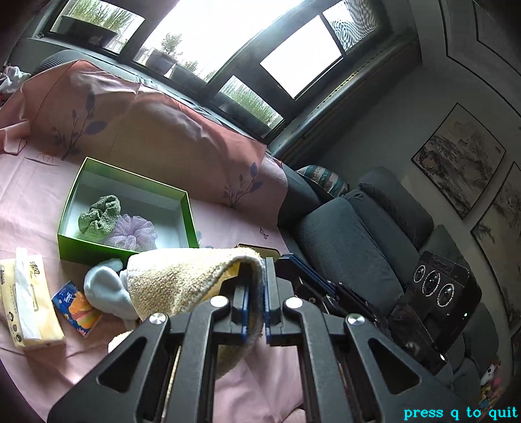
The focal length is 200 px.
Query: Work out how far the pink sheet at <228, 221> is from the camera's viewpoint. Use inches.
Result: 25.8 in.
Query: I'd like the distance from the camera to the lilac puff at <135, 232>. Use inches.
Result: 12.8 in.
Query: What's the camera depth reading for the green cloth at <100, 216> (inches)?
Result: 11.3 in.
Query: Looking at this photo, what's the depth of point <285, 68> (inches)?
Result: 43.9 in.
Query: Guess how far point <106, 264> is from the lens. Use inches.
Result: 8.7 in.
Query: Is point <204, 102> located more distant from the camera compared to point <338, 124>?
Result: Nope.
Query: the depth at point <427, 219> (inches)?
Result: 35.6 in.
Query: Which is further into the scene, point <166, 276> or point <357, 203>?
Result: Point <357, 203>.
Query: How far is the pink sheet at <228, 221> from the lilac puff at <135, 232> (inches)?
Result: 13.9 in.
